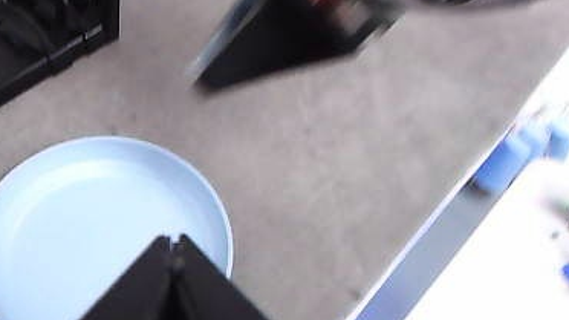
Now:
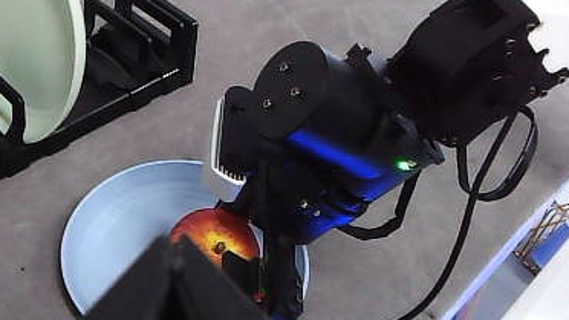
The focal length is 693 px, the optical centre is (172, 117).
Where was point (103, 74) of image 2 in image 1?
[19, 35]
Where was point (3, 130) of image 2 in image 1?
out of view
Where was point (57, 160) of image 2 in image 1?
out of view
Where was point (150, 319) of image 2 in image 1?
on the gripper
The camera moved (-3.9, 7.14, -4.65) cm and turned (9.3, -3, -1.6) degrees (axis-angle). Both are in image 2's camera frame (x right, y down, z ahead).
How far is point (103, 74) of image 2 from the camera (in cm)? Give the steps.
Same point in image 1: (19, 35)
Lens distortion: small
With the camera's turn undone = (19, 35) rotated by (-9.3, 3, 1.6) degrees = (58, 144)
Shift in y = 144 - 74 = 70 px
Pixels from centre = 144 - 117 = 27 px
Depth = (focal length · move down - pixels from centre · move ahead) / shift = (693 · 7.14 - 27 · (-4.65)) / 70 = (4948.02 - (-125.55)) / 70 = 5073.57 / 70 = 72.5 cm
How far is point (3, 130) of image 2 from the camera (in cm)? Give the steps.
Same point in image 1: out of view, so can't triangulate
Estimated depth ≈ 64.9 cm
